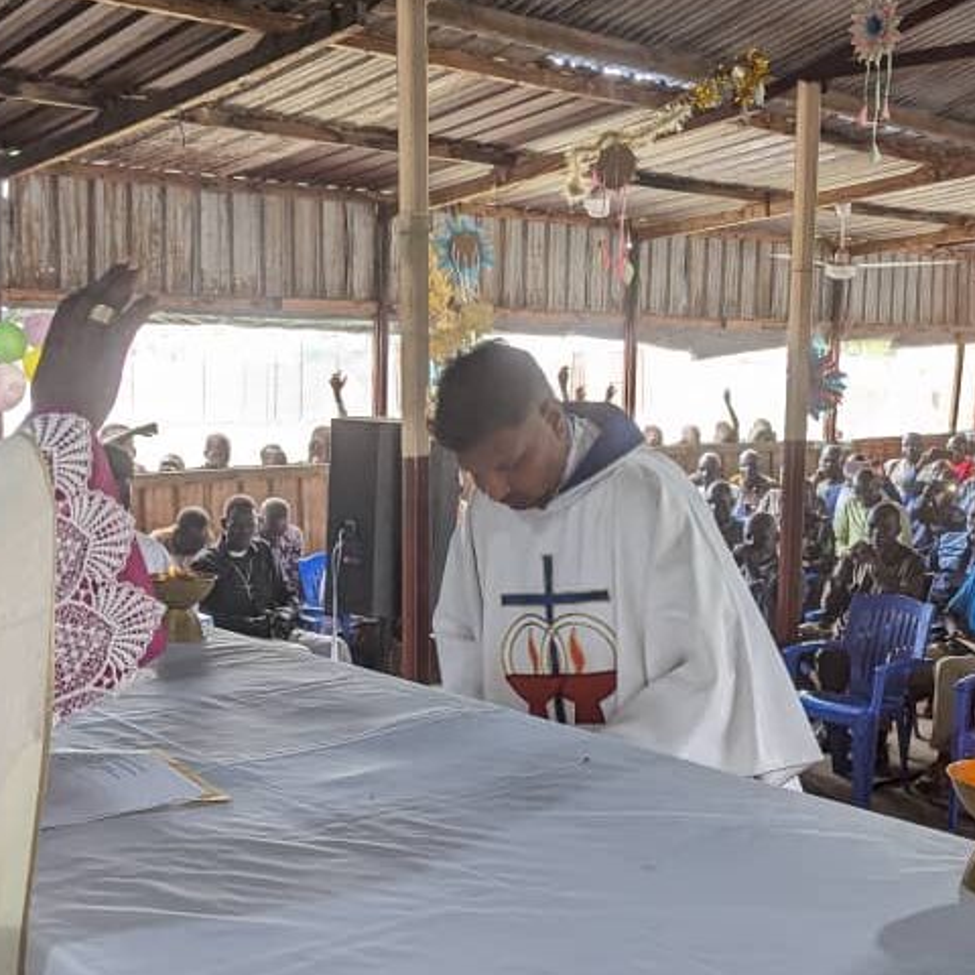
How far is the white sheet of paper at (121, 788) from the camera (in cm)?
184.3
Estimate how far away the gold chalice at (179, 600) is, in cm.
268.4
